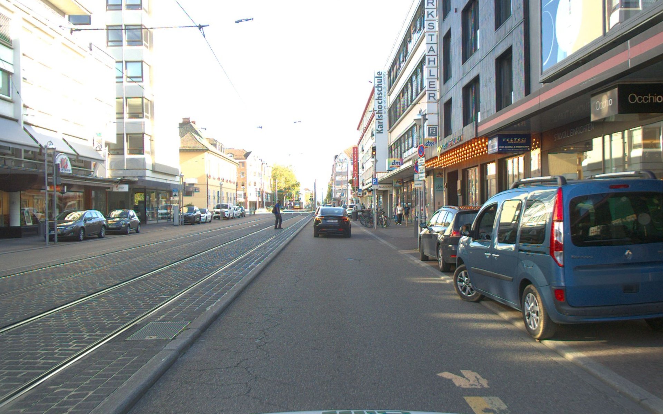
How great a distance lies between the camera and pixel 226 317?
7.64 metres

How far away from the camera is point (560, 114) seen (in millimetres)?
13621

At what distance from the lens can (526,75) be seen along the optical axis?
1780 cm

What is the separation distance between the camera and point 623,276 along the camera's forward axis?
6.00 metres

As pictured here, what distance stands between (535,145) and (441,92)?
1383 cm

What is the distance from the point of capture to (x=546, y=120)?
14.6m

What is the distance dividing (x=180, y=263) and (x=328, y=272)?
4260 mm

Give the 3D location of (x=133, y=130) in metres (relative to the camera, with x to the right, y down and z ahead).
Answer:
(-18.90, -6.46, 51.82)

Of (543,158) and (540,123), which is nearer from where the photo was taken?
(540,123)

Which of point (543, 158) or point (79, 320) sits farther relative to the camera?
point (543, 158)

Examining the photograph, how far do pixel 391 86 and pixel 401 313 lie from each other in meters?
47.6

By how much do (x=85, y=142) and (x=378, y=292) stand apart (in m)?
34.3

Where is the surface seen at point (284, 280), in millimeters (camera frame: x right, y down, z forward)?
(-1062, 1494, 11351)

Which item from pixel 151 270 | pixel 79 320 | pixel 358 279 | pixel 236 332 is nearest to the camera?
pixel 236 332

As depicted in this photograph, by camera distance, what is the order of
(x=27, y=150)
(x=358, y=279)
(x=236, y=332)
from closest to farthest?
(x=236, y=332)
(x=358, y=279)
(x=27, y=150)

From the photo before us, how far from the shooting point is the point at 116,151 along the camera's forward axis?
51907 mm

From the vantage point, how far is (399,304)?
8.76 metres

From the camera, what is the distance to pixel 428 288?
10443 millimetres

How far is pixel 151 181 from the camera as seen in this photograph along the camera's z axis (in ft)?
155

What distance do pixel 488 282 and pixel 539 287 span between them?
5.67 feet

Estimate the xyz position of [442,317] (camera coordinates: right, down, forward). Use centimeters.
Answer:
(146, 150, 768)

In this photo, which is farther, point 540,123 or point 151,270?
point 540,123

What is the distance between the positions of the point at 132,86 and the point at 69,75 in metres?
15.1
